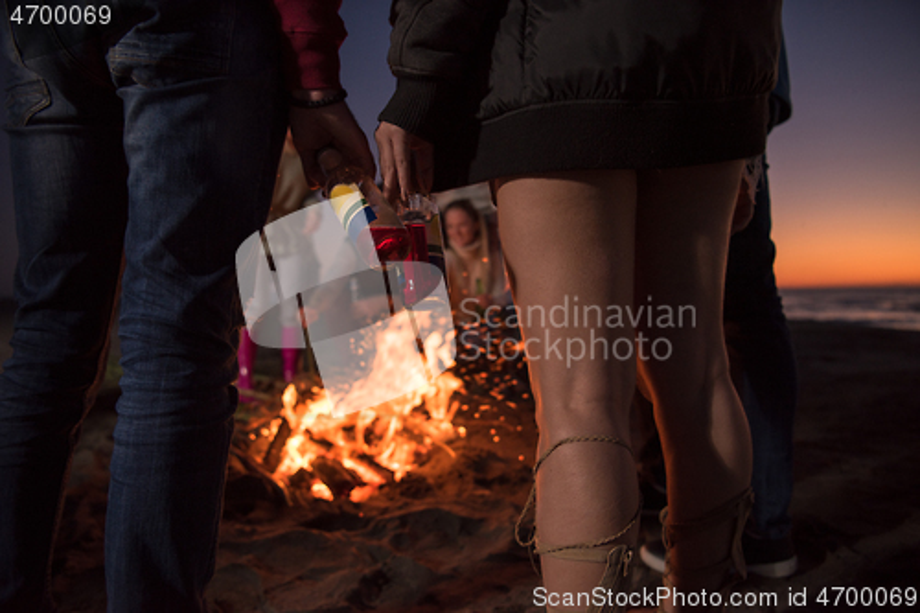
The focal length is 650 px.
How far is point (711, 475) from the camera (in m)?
0.81
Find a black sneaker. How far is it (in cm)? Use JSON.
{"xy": [753, 549], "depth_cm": 108.2}
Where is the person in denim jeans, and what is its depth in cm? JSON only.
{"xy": [759, 376], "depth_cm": 109.3}
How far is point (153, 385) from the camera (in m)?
0.74
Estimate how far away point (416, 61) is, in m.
0.76
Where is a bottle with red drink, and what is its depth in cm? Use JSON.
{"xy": [363, 212], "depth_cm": 94.2}
